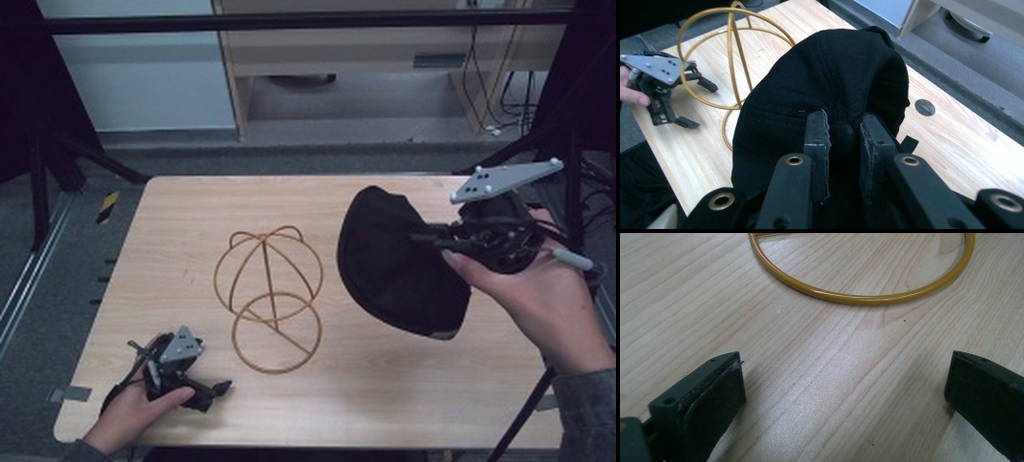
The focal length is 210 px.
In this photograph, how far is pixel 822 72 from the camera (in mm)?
117

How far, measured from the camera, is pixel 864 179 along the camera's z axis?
0.292 feet

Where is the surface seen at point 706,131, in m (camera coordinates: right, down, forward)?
(-0.234, 0.035, 0.421)

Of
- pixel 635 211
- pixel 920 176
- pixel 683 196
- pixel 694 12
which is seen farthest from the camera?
pixel 694 12

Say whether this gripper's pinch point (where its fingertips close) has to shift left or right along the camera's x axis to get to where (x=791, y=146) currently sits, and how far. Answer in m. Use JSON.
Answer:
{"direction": "left", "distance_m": 0.026}

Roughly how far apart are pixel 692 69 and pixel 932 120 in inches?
21.52

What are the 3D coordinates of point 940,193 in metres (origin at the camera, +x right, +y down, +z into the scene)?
(0.031, 0.021, 0.054)

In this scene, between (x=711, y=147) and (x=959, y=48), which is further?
(x=959, y=48)

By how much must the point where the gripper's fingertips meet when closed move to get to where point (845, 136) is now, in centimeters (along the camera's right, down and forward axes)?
(0.2, 0.4, -1.7)

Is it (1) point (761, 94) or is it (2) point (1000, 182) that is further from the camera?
(2) point (1000, 182)

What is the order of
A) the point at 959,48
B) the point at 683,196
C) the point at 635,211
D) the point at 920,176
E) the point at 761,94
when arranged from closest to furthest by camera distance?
the point at 920,176 → the point at 761,94 → the point at 683,196 → the point at 635,211 → the point at 959,48

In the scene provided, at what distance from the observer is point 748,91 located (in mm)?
483

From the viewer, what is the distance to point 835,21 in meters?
0.65

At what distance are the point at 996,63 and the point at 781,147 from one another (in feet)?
6.37

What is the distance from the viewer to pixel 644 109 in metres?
0.44

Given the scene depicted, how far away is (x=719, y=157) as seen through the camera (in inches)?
15.51

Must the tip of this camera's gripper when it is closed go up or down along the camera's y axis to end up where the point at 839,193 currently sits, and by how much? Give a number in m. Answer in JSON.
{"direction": "down", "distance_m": 0.032}

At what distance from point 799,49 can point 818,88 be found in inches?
1.40

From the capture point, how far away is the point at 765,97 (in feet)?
0.41

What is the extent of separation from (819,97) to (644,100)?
0.38 m

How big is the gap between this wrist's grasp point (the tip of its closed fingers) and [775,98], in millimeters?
40

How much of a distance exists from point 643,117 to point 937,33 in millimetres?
1887

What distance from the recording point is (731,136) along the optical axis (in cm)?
42.0

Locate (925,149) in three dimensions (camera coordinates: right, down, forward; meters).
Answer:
(0.220, 0.074, 0.437)

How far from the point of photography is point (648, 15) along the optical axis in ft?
4.05

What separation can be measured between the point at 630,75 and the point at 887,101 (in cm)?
41.7

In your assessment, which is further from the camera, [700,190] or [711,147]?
[711,147]
